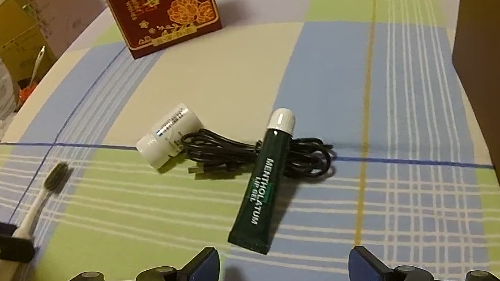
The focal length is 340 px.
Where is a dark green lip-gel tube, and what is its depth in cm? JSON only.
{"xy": [252, 225], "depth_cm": 18.5}
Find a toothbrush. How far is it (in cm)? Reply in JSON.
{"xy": [1, 272], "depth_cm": 18.6}
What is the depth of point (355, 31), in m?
0.300
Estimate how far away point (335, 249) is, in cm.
17.8
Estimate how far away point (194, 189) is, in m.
0.219
